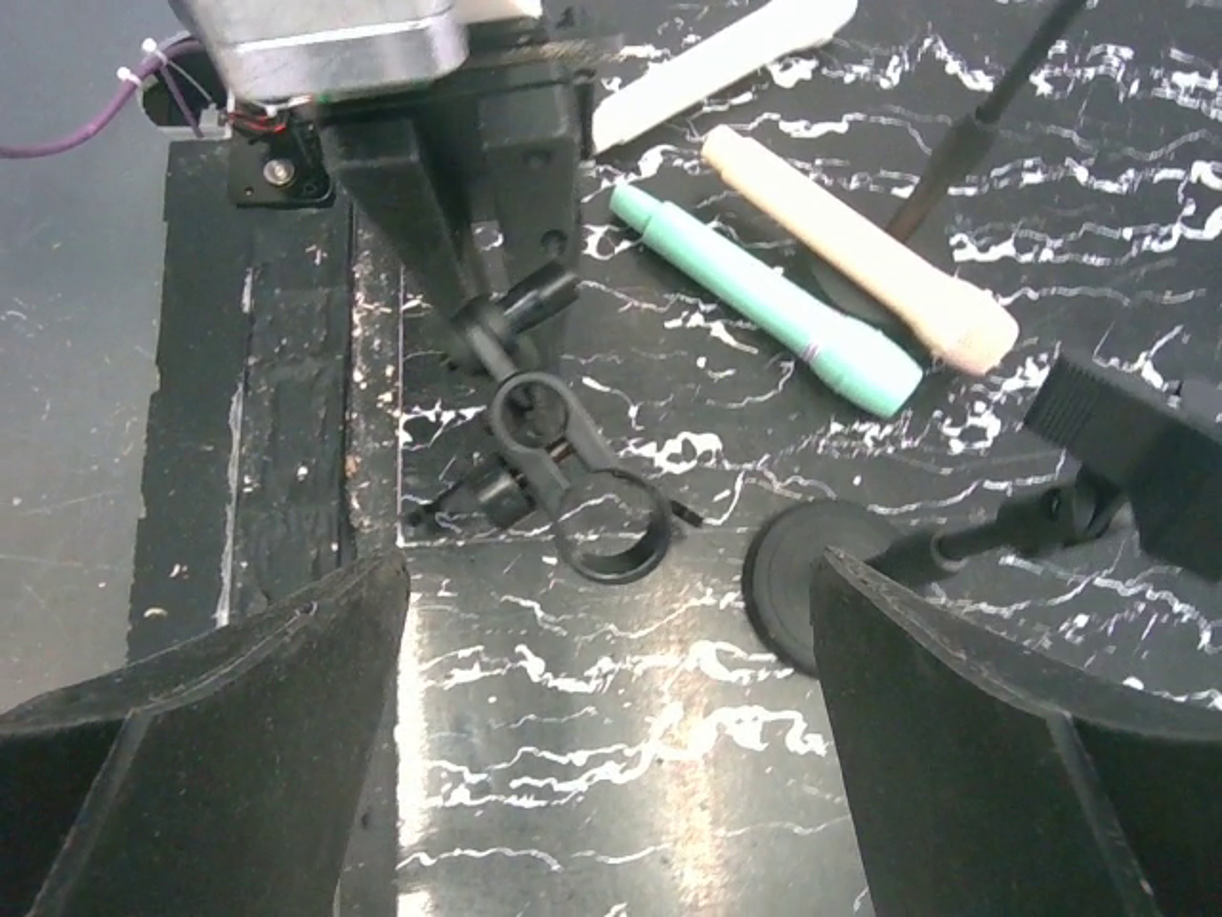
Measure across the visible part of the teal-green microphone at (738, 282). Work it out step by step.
Real span ≈ 23.5 cm
Edge pixels: (612, 198), (910, 397)
Span in the image = sqrt((910 - 612)^2 + (397 - 198)^2) = 358 px
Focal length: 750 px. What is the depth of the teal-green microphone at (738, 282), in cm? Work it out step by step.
Depth = focal length * real span / span in the image = 750 * 23.5 / 358 = 49.2 cm
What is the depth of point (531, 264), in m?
0.21
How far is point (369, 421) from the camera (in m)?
0.48
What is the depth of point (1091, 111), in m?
0.58
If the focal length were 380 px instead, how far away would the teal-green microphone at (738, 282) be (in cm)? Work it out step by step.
Depth = focal length * real span / span in the image = 380 * 23.5 / 358 = 24.9 cm
